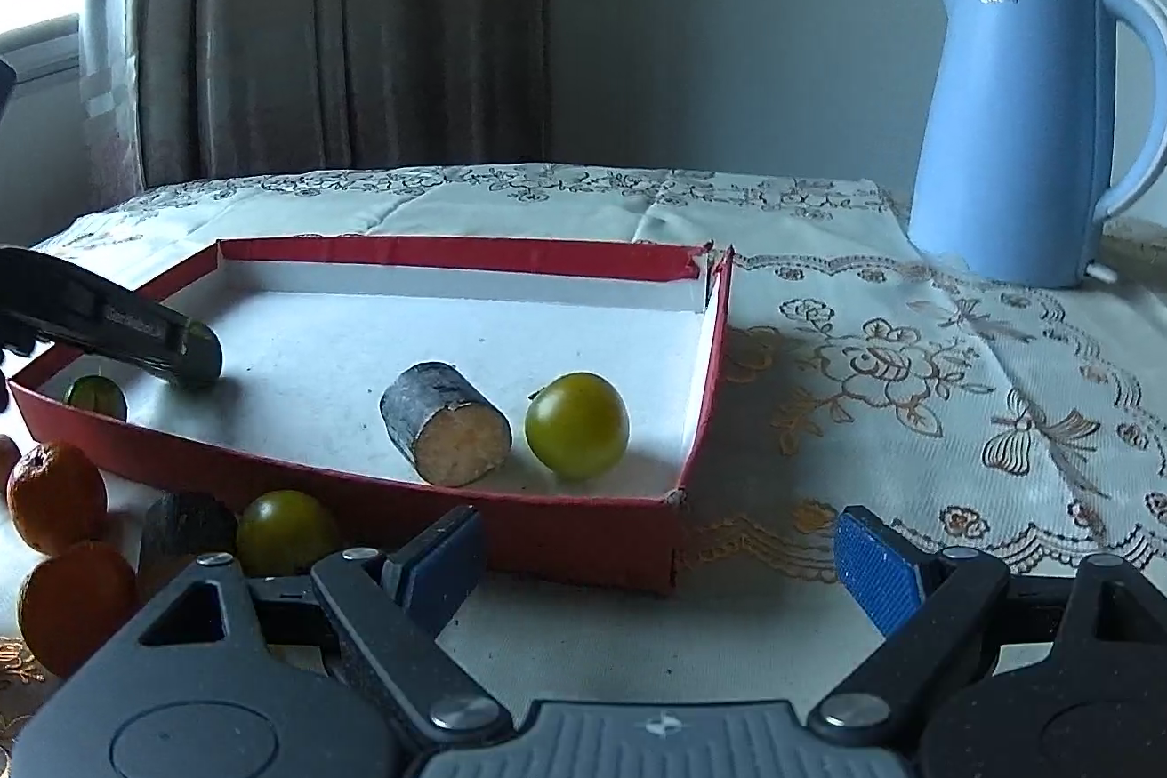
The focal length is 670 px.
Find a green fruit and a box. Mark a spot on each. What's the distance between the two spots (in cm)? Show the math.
Green fruit: pixel (575, 425), depth ≈ 21.2 cm
Box: pixel (318, 321), depth ≈ 32.4 cm
Offset across the image ≈ 16.2 cm
Depth offset = 32.4 − 21.2 = 11.2 cm
Straight-line distance = √(offset across the image² + depth offset²) = √(16.2² + 11.2²) = 19.7 cm
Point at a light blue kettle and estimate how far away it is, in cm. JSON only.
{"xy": [1015, 196], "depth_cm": 39.9}
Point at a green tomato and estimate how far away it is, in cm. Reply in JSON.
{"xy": [91, 393], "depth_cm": 20.5}
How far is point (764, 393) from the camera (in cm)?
28.3
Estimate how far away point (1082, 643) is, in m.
0.06
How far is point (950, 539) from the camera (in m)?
0.20
